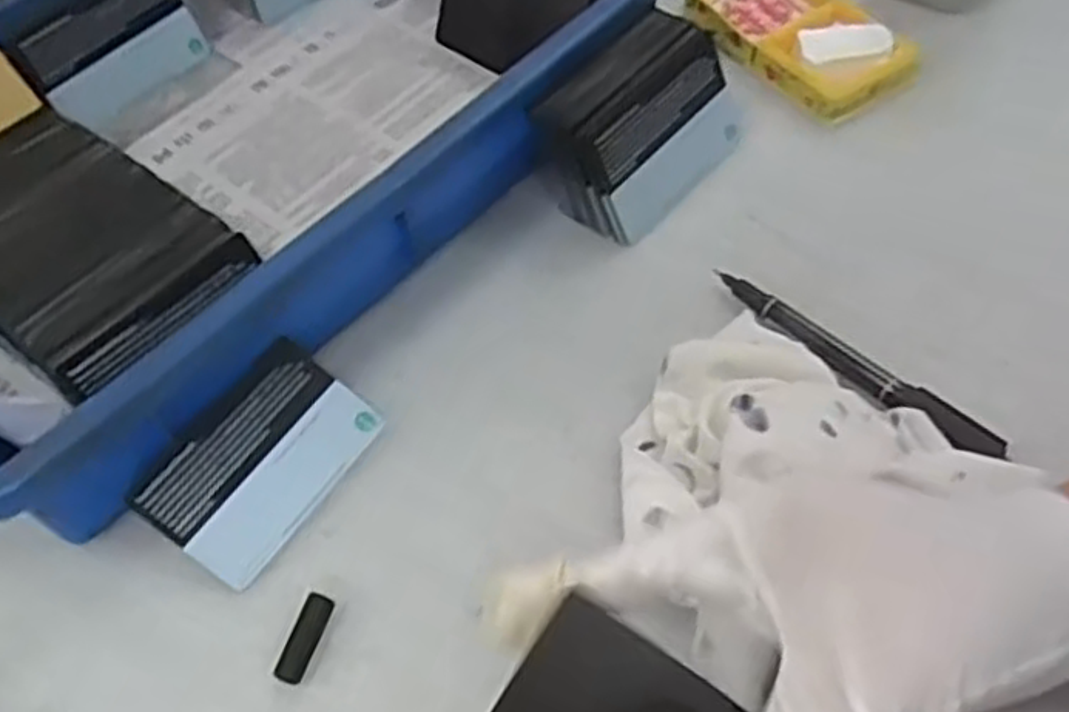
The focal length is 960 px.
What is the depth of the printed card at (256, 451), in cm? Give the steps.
Edge pixels: (333, 377), (183, 552)
Physical span ≈ 8.6 cm
Span in pixels = √((333 - 183)² + (552 - 377)²) = 230 px
Depth = focal length × physical span / span in pixels = 960 × 8.6 / 230 = 35.9 cm
